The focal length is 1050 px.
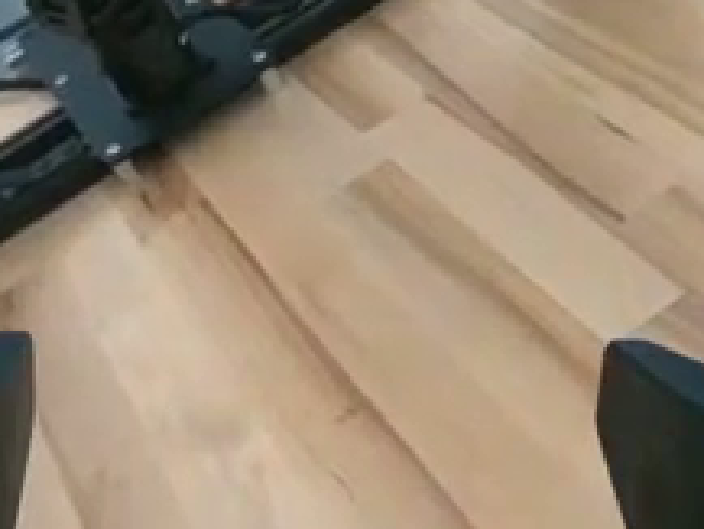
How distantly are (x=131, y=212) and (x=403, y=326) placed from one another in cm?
20.5

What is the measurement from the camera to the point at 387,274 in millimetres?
525

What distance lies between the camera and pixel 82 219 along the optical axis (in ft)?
2.065

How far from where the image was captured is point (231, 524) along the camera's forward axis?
0.454 meters

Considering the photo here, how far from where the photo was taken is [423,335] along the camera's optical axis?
1.613 feet

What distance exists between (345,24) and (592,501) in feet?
1.229

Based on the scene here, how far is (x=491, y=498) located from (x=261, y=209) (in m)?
0.225

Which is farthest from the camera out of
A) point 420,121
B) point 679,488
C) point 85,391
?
point 420,121

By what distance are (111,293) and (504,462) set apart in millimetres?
245

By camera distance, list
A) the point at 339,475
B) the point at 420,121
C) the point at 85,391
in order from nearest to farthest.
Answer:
the point at 339,475 < the point at 85,391 < the point at 420,121

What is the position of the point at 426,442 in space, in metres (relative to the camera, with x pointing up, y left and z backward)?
(-0.074, -0.030, -0.454)

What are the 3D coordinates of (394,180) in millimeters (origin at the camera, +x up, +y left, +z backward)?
(46, -21, -569)

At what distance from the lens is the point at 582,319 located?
472 mm

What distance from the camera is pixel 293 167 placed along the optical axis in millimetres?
602

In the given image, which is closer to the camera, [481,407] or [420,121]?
[481,407]

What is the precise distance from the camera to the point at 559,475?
426mm

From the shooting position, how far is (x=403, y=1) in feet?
2.228

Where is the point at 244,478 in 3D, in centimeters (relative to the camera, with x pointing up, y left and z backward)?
(-9.4, 4.8, -46.8)

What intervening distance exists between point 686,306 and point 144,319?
0.265 m

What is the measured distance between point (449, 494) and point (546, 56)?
273 millimetres

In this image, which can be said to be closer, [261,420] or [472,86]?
[261,420]

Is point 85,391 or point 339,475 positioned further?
point 85,391

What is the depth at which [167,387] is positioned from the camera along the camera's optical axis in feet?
1.693
